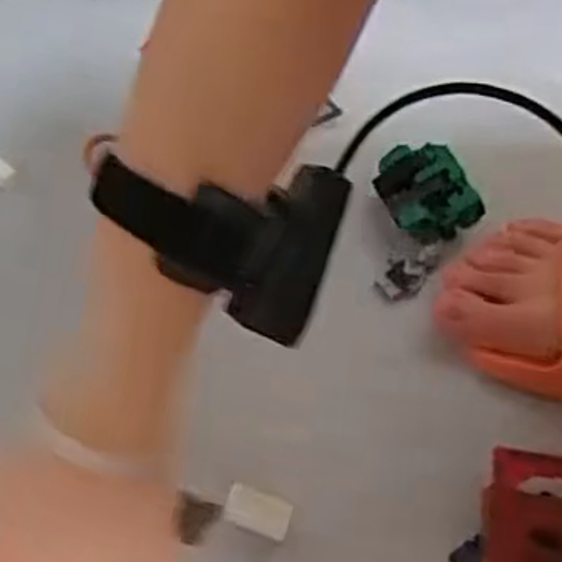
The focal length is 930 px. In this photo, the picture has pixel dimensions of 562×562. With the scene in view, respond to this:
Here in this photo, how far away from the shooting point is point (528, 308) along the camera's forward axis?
541mm

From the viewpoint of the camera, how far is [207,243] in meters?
0.326

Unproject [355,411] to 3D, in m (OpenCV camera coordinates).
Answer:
(0.039, 0.069, 0.519)

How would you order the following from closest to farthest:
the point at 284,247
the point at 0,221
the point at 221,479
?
the point at 284,247, the point at 221,479, the point at 0,221

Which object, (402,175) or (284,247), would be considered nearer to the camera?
(284,247)

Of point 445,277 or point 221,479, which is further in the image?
point 445,277

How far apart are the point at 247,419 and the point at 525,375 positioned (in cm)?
16.0

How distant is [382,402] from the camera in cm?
52.6

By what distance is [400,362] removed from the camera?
0.542 meters

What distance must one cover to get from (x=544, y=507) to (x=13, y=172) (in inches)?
13.88

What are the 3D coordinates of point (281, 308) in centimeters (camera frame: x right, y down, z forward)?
(0.0, 1.0, 36.6)

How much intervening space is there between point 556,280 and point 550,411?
72mm

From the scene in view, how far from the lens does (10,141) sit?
58.4 cm

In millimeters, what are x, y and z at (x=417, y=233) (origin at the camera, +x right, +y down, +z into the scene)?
(81, -29, 576)

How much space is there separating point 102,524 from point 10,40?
0.366m

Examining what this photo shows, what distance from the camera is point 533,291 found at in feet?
1.777

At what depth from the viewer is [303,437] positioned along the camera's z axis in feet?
1.655

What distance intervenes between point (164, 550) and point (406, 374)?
0.176 metres

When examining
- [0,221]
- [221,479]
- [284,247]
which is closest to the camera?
[284,247]

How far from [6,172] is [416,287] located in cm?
25.9

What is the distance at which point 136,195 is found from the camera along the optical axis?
317 millimetres

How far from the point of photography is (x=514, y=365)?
54.1 cm
